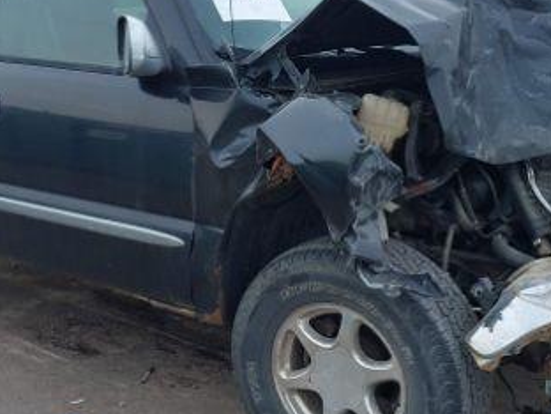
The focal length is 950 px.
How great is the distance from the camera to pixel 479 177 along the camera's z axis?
3162mm

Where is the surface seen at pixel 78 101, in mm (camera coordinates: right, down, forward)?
(-767, -409, 3687)

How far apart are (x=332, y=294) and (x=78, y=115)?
132 cm

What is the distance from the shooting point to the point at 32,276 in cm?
546

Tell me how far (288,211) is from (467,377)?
96 cm

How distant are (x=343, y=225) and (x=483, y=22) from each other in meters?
0.82

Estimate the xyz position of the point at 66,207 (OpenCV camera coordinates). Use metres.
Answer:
(-0.84, 0.00, 3.82)

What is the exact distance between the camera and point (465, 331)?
9.38 feet

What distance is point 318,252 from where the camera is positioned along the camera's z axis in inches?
122

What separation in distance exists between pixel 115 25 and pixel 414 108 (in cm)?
126

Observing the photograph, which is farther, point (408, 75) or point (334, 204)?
point (408, 75)

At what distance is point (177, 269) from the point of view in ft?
11.5

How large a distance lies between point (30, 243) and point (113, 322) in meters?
0.88

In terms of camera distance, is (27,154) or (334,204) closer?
(334,204)

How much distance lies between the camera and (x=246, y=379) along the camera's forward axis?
10.8ft

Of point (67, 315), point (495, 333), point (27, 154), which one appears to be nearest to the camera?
point (495, 333)

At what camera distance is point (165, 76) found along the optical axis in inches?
135

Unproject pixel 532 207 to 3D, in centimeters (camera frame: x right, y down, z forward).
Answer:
(82, 0, 301)

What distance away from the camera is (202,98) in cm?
336

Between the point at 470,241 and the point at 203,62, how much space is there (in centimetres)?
113

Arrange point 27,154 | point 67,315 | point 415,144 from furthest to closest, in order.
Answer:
1. point 67,315
2. point 27,154
3. point 415,144

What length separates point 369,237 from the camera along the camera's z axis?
2846 millimetres

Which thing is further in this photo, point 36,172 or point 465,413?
point 36,172
